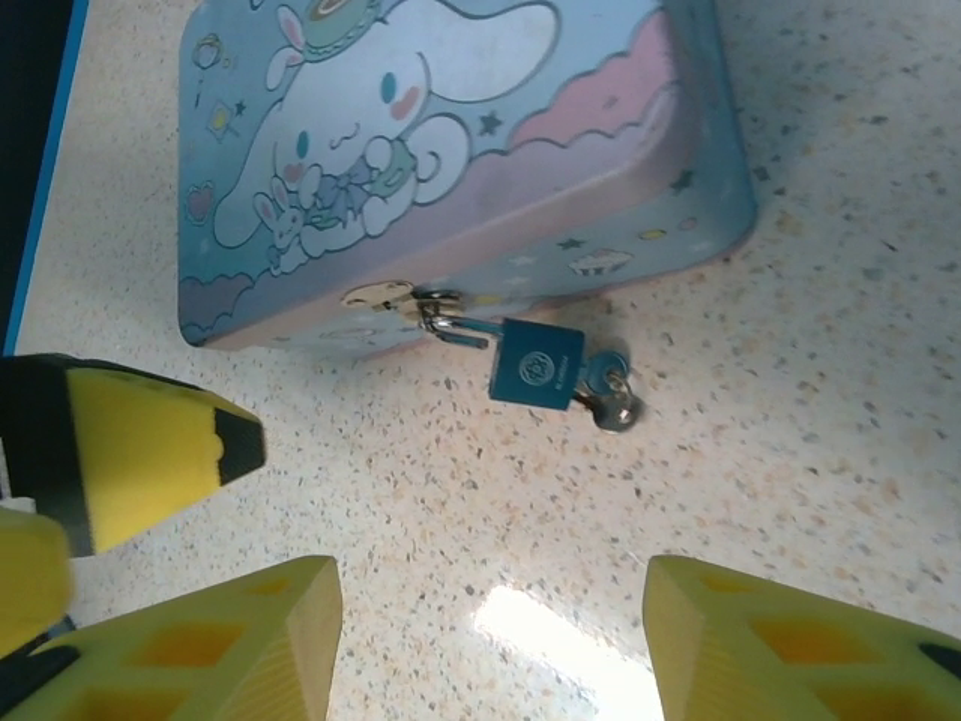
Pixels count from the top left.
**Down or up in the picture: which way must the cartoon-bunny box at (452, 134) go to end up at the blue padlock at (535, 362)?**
down

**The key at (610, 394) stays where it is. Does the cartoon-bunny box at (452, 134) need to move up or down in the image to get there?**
down

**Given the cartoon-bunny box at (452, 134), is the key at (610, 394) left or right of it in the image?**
right

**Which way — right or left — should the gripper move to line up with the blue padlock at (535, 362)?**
right

